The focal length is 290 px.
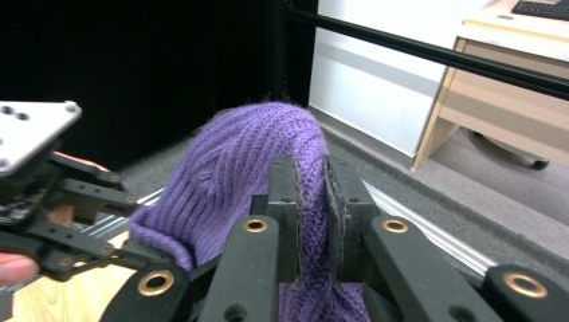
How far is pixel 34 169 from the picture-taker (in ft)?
0.541

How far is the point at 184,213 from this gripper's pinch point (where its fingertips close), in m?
0.107

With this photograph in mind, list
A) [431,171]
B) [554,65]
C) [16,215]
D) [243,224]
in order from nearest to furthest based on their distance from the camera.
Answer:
[243,224] → [16,215] → [554,65] → [431,171]

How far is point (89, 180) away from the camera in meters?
0.218

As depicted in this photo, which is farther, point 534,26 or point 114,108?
point 114,108

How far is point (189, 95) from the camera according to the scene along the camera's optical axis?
151.9cm

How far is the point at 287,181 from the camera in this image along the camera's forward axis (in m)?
0.087

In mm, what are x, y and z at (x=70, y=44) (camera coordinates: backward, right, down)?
(-1035, -764, -414)

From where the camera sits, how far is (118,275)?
0.458 m

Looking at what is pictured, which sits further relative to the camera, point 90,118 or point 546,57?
point 90,118

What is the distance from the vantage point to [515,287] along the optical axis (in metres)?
0.052

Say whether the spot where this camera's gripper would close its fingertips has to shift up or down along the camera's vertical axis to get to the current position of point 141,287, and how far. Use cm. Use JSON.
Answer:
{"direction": "down", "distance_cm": 1.7}

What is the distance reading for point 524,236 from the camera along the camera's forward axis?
117.2 centimetres

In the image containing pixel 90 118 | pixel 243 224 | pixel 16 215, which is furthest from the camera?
pixel 90 118

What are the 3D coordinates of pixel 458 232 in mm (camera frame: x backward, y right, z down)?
(-1195, 719, 298)

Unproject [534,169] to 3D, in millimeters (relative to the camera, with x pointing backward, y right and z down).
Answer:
(-1475, 1279, 46)

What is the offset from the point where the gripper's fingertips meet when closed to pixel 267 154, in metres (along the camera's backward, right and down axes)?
(-0.018, -0.016, -0.009)

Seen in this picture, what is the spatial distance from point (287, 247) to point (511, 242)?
1442mm

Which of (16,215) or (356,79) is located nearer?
(16,215)

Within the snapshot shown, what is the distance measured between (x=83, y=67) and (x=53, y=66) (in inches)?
3.78

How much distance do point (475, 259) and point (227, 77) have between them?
1.424 meters

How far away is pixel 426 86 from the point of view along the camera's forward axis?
125.1 centimetres

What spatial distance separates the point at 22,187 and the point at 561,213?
5.752 ft

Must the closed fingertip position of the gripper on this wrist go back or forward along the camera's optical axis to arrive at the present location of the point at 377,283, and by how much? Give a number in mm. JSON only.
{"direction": "back", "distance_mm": 44}

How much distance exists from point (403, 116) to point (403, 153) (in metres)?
0.203

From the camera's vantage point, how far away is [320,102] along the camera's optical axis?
1777 millimetres

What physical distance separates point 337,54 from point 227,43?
1.864 ft
